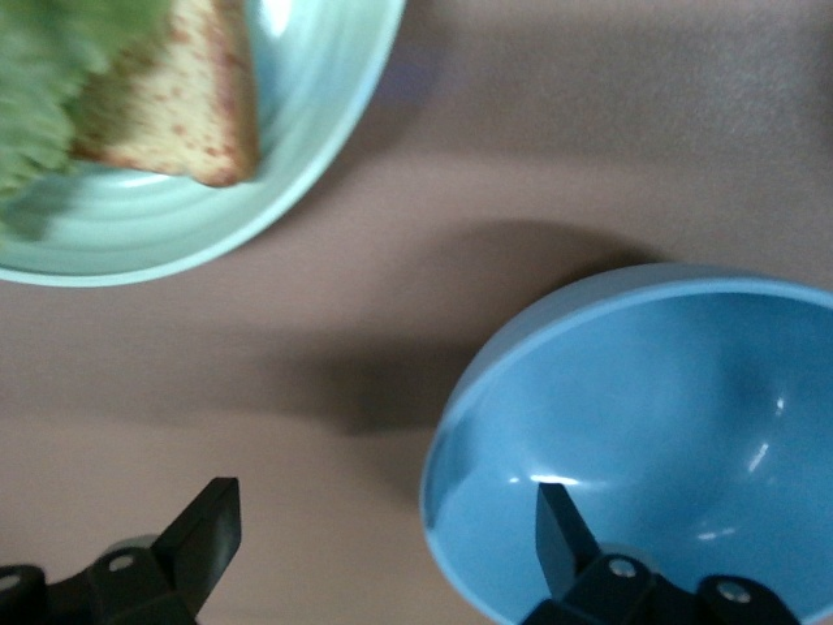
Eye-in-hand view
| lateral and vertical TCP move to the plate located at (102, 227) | 3.3 in left, 3.6 in up |
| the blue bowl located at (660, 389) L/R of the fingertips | right |
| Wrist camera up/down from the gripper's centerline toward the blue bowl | up |
